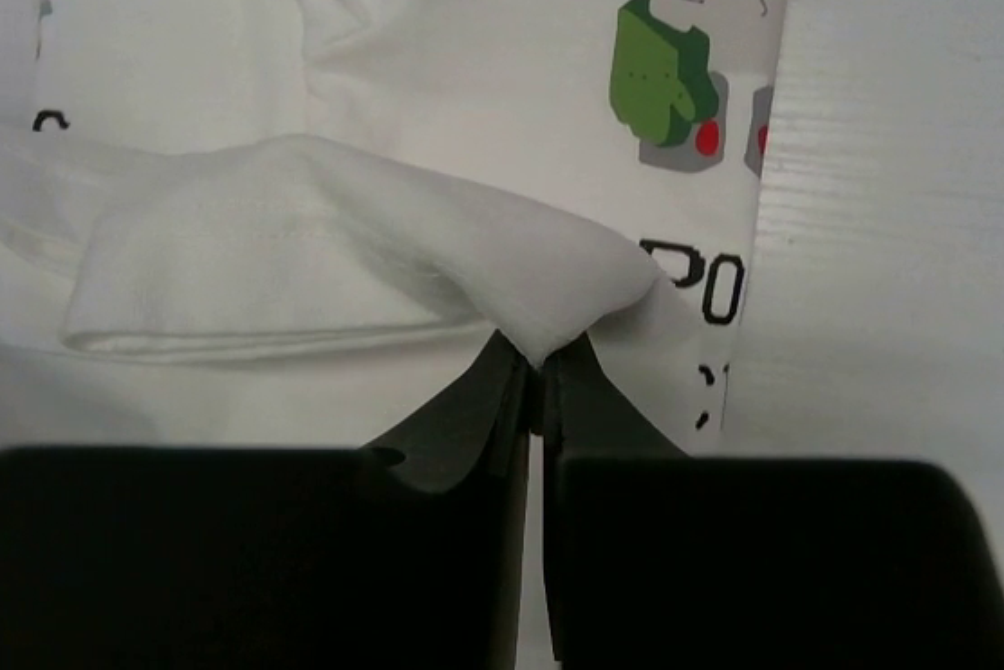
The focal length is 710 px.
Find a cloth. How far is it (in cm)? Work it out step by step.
Location: (383, 87)
Edges: (47, 34), (766, 133)
Size in the image = sqrt((766 - 47)**2 + (133 - 34)**2) = 726 px
True size ~ 24.6 cm
Distance = focal length * true size / size in the image = 710 * 24.6 / 726 = 24.1 cm
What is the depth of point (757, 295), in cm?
22.0
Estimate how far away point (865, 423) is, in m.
0.22
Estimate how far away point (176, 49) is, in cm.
23.8
